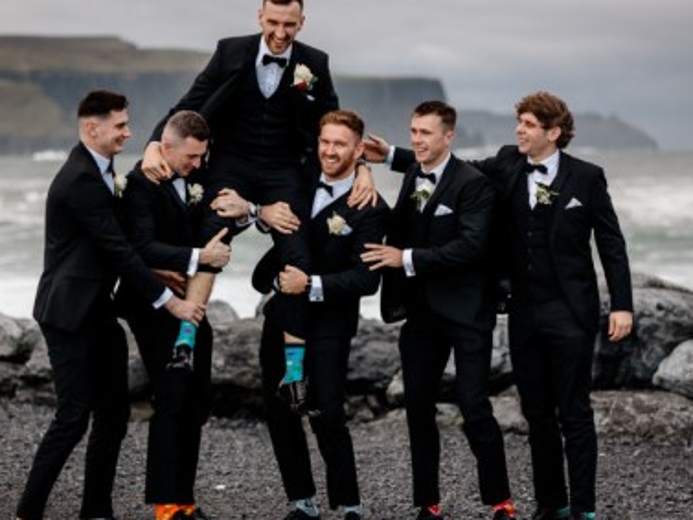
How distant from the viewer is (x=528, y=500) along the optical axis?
8.55 metres

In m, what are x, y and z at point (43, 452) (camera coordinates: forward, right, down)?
(7.06, -1.55, 0.99)

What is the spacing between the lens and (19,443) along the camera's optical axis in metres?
10.4

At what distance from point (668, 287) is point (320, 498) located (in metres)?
6.14

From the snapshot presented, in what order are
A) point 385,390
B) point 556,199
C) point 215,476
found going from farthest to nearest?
point 385,390 → point 215,476 → point 556,199

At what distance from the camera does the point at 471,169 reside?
7413 millimetres

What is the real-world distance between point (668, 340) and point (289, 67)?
5573 mm

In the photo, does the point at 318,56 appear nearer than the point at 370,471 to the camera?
Yes

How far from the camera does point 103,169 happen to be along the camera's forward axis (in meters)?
7.07

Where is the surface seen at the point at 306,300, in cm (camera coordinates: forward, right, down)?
(729, -21, 21)

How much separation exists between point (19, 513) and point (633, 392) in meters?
5.85

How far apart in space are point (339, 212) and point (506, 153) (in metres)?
0.98

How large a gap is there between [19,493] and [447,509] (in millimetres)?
2678

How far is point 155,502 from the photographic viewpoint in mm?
7316

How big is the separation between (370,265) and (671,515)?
7.68 feet

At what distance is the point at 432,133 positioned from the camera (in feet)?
23.9

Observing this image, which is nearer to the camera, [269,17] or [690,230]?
[269,17]

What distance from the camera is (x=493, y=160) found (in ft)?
25.0

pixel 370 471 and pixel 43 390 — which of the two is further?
pixel 43 390

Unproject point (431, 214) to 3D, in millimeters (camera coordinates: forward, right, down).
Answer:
(7430, 451, -246)

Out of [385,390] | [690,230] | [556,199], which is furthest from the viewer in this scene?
[690,230]

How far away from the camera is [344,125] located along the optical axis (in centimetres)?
727

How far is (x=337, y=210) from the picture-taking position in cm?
743
